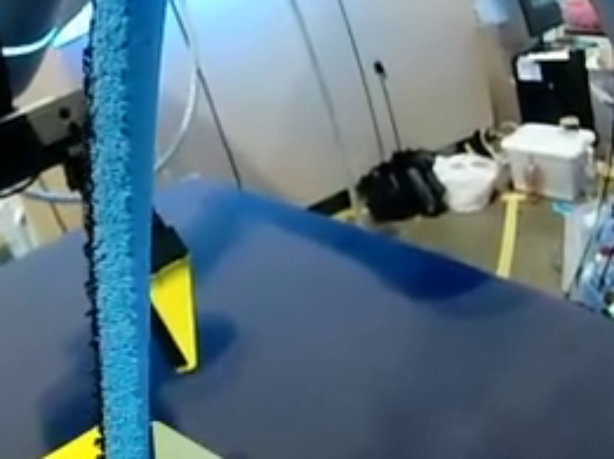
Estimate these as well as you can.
I want the depth gap: how far behind point (x=405, y=328) is point (x=299, y=243)? Reply in plain English.
Answer: The depth offset of point (x=299, y=243) relative to point (x=405, y=328) is 0.19 m.
Which one is more distant from the lens: point (x=370, y=236) or point (x=438, y=238)? Reply in plain English.
Answer: In terms of distance to the camera, between point (x=370, y=236) and point (x=438, y=238) the larger belongs to point (x=438, y=238).
Depth estimate for point (x=426, y=104), please. Reply in plain English.
Answer: Point (x=426, y=104) is at a depth of 2.62 m.
how far away is point (x=426, y=104) from point (x=438, y=238)
Reply in plain English.
Answer: Point (x=438, y=238) and point (x=426, y=104) sit about 0.87 m from each other.
Find the distance between point (x=401, y=76) and the camera. Reply in plain English.
Answer: From where the picture was taken, point (x=401, y=76) is about 2.52 m away.
Say the depth of point (x=302, y=116). Reply in plain English.
Answer: The distance between the lens and point (x=302, y=116) is 2.35 m.
